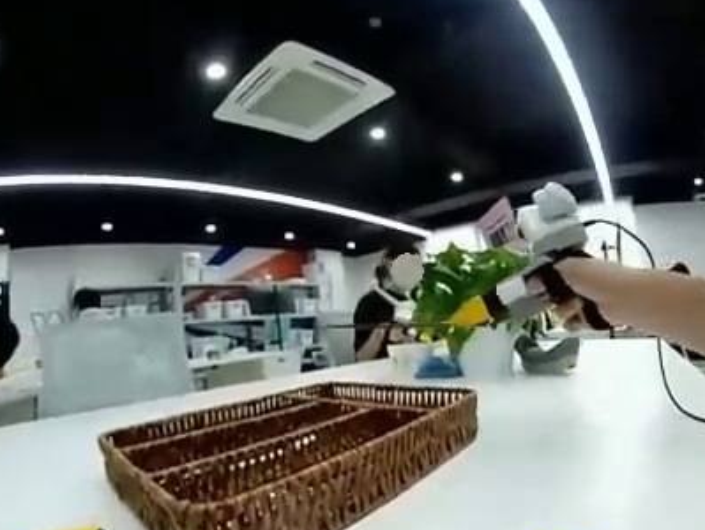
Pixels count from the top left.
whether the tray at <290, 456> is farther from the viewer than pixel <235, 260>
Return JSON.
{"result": false}
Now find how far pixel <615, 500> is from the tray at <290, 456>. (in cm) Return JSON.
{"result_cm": 26.0}
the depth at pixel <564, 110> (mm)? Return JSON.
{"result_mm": 2693}
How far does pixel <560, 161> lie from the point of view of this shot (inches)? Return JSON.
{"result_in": 139.2}
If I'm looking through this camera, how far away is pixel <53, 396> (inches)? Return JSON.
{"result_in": 27.1}
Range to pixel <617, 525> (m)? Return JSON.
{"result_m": 0.141}
